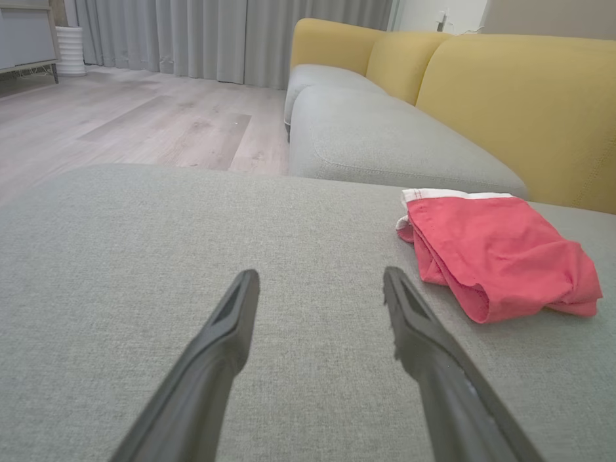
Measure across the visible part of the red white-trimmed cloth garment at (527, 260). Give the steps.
Real size ≈ 16.0 cm
Endpoints: (415, 253), (593, 265)
Size in the image = √((593 - 415)² + (265 - 253)²) = 178 px
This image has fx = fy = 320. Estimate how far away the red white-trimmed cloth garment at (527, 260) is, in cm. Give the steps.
Distance = focal length × real size / size in the image = 320 × 16.0 / 178 = 28.8 cm
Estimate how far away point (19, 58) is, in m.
1.99
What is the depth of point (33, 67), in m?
2.14
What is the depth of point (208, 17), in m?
3.16
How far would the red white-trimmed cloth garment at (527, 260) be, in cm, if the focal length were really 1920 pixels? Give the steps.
Distance = focal length × real size / size in the image = 1920 × 16.0 / 178 = 172.6 cm
